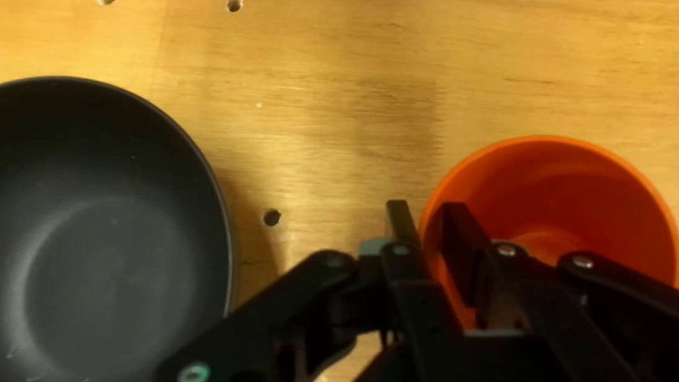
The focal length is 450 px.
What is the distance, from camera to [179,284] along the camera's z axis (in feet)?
0.78

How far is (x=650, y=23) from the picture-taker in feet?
0.82

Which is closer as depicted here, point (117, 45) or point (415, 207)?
point (415, 207)

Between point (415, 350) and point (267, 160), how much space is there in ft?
0.61

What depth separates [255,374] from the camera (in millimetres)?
86

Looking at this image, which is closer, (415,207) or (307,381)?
(307,381)

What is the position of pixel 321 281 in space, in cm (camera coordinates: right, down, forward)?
(-0.4, 2.2, 11.1)

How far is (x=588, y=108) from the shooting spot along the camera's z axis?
243 millimetres

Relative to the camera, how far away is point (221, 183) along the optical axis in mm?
252

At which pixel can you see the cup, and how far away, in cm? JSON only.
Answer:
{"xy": [574, 207], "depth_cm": 18.5}

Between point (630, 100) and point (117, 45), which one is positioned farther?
point (117, 45)

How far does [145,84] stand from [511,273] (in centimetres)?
23.7

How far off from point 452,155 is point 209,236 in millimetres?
134

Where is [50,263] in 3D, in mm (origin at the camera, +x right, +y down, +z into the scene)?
(-154, 39, 245)

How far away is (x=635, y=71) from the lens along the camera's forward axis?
9.64 inches

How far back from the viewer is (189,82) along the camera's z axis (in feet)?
0.88

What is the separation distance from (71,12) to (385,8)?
0.20 m

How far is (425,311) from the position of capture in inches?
3.69
